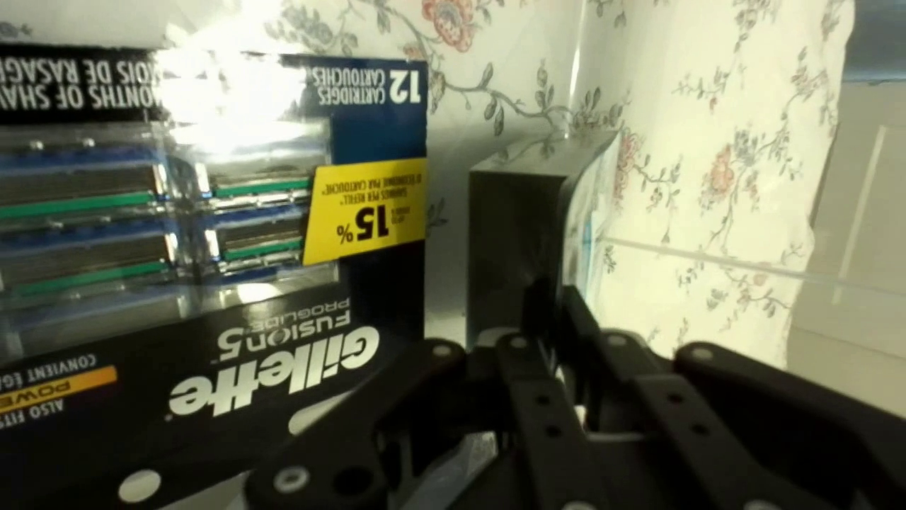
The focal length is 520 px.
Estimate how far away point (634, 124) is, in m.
0.267
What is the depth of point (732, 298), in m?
0.394
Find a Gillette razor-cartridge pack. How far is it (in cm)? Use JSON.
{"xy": [215, 178], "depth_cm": 13.7}
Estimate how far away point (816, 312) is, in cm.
158.4
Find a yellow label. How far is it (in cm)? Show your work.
Position in the image: (366, 217)
Edge pixels: (360, 164), (367, 250)
Apparent size = sqrt((367 - 360)**2 + (250 - 164)**2) = 86 px
Physical size ~ 2.9 cm
Depth = focal length * physical size / apparent size = 520 * 2.9 / 86 = 17.5 cm
